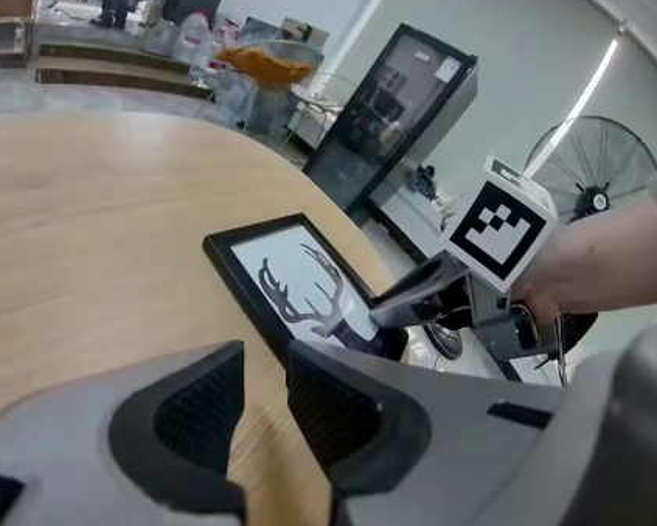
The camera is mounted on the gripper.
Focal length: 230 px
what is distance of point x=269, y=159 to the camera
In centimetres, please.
38.4 centimetres
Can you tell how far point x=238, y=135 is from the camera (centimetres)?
36.7 centimetres
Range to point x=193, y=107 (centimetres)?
133.3 centimetres
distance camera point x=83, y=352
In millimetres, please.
86 millimetres
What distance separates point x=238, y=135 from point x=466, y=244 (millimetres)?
394 millimetres
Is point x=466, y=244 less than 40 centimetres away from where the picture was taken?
Yes
